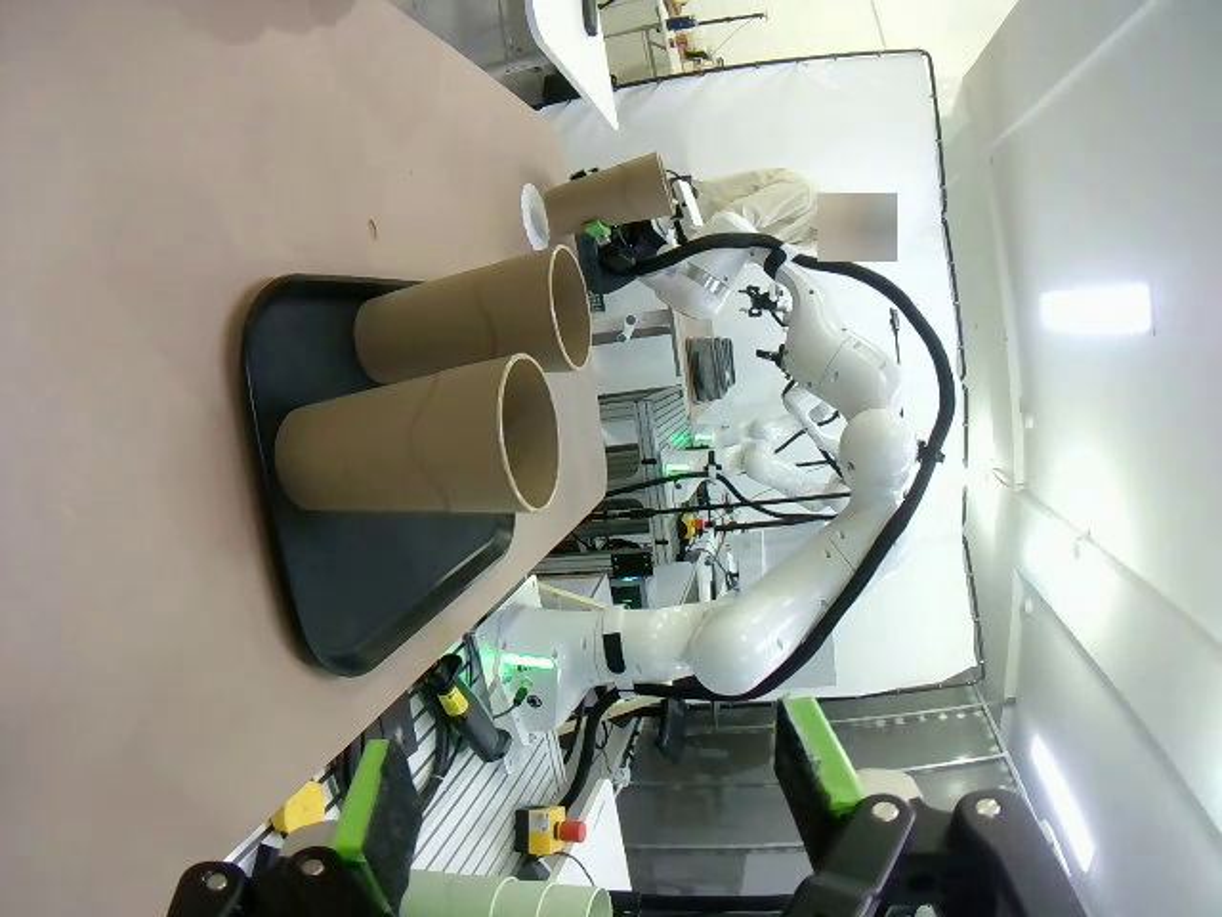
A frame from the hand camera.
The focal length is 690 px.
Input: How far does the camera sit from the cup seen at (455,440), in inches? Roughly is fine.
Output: 13 inches
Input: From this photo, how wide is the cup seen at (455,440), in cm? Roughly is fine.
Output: 7 centimeters
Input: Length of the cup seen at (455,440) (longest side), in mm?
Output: 170 millimeters
